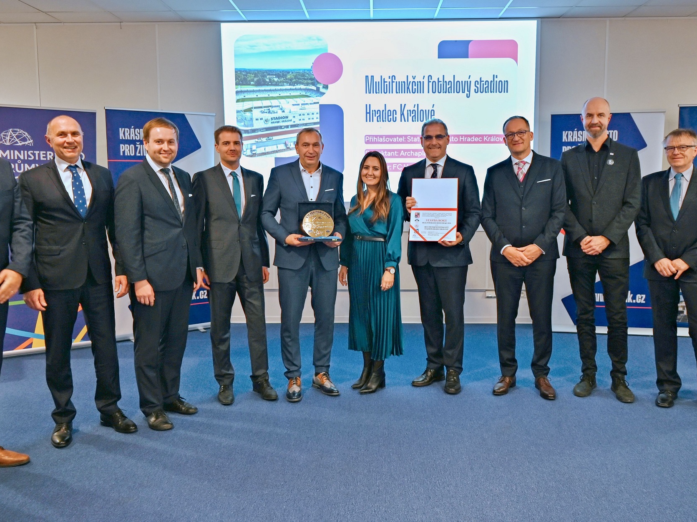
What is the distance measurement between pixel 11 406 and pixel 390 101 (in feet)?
14.3

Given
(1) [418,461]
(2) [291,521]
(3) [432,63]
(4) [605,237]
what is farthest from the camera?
(3) [432,63]

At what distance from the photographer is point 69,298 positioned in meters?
2.88

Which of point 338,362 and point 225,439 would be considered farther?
point 338,362

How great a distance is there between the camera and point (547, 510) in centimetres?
222

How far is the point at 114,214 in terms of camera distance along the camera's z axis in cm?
299

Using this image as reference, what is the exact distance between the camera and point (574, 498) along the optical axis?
231 cm

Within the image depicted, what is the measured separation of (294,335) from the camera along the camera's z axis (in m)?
3.62

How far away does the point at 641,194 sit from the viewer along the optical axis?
3.49 m

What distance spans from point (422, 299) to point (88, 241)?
2.16 metres

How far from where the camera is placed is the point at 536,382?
3696 millimetres

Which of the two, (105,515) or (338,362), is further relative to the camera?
(338,362)

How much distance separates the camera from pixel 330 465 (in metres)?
2.66

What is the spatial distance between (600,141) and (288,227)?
2.17m

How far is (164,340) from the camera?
329 cm

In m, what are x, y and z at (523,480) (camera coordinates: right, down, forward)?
(0.82, 1.03, 2.47)

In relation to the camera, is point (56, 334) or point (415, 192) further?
point (415, 192)

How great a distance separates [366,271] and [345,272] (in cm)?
20

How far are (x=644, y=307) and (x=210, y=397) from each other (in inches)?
174

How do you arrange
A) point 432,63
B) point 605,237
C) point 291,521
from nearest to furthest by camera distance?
point 291,521, point 605,237, point 432,63

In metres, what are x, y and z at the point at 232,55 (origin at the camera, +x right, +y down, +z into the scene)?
(-1.26, -2.23, 5.74)

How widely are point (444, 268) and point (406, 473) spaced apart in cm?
151

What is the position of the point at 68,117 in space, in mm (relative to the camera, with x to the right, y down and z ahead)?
(-1476, -756, 2799)
